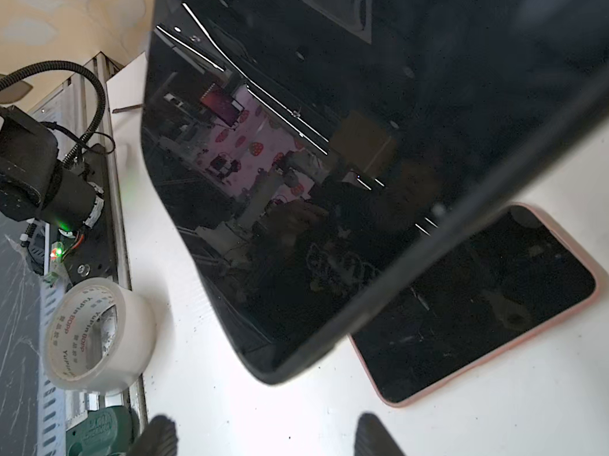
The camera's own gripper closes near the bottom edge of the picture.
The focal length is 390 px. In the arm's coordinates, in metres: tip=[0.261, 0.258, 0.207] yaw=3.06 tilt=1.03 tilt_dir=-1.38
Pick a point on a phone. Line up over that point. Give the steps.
Phone: pixel (516, 279)
Going straight down, the gripper lands at: (384, 439)
Gap right in the picture ~ 0.098 m
Gap up in the picture ~ 0.083 m
Picture right, in the arm's axes = (cos(yaw), sin(yaw)) = (cos(3.06), sin(3.06)) = (-0.997, 0.082)
Picture up, in the arm's axes = (-sin(yaw), cos(yaw)) = (-0.082, -0.997)
Move = gap right * picture right + gap up * picture up = 0.098 * (-0.997, 0.082) + 0.083 * (-0.082, -0.997) = (-0.105, -0.075) m
New position = tip + move = (0.261, 0.258) + (-0.105, -0.075) = (0.156, 0.183) m
Length of the move = sqrt((-0.105)**2 + (-0.075)**2) = 0.129 m
Lined up already (within 0.02 m)? 0.129 >= 0.02, so no
